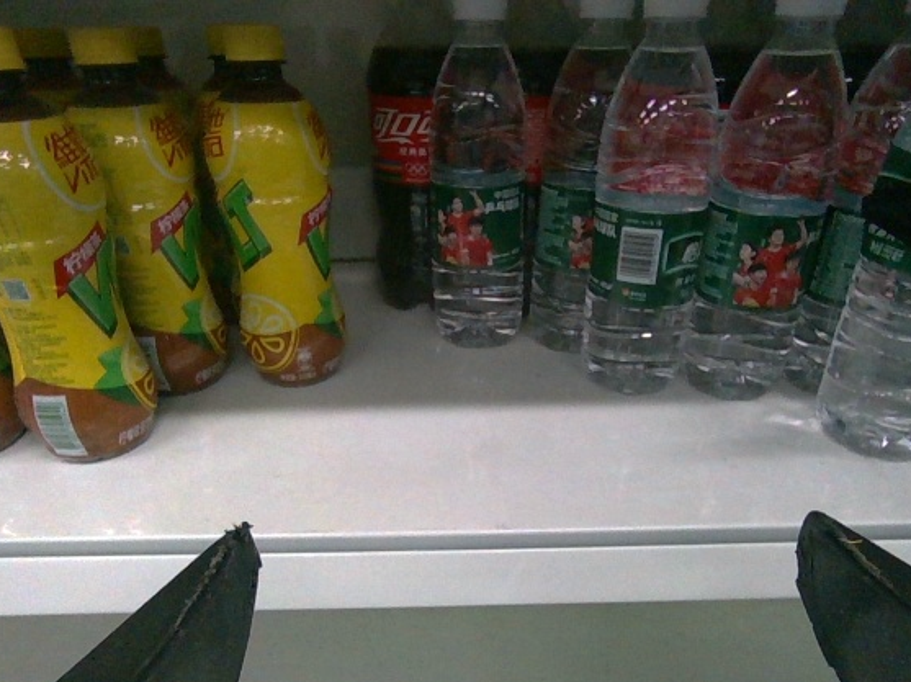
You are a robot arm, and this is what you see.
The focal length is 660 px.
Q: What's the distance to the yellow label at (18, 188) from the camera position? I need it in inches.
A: 10.9
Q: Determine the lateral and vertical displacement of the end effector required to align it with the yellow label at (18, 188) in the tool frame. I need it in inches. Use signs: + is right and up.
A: [-7.6, 0.4]
